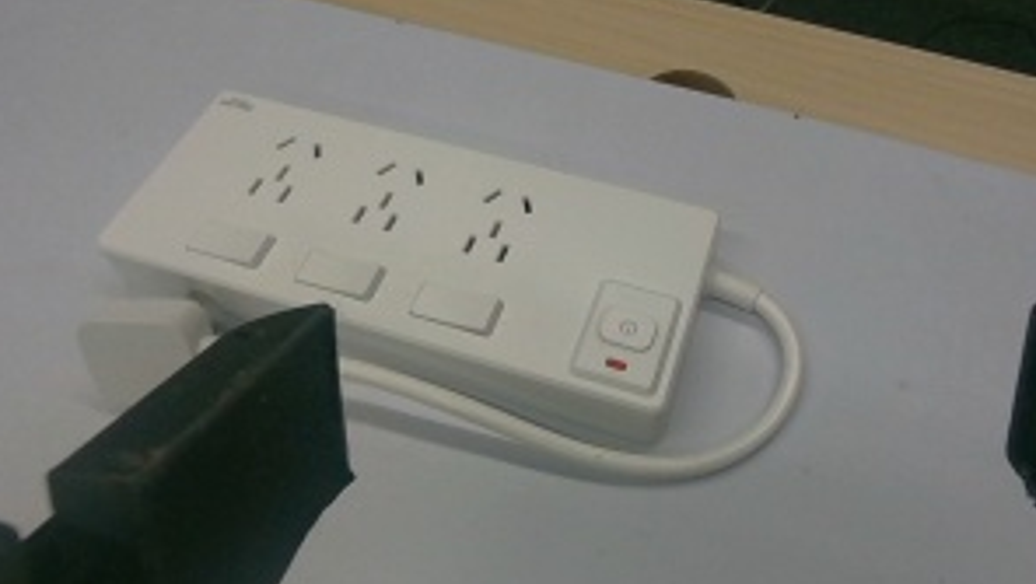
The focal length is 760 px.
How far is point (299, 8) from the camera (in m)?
0.39
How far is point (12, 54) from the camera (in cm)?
36.4
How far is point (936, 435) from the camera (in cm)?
26.4
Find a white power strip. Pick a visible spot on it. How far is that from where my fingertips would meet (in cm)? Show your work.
Where the fingertips would meet: pixel (664, 333), depth ≈ 11.2 cm
White power strip: pixel (509, 278), depth ≈ 26.7 cm
Forward = object depth - fingertip depth = 26.7 - 11.2 = 15.5 cm
Right of the fingertips ≈ -4.2 cm
Down from the fingertips ≈ -1.0 cm
Total distance = √(forward² + right² + down²) = √(15.5² + (-4.2)² + (-1.0)²) = 16.1 cm
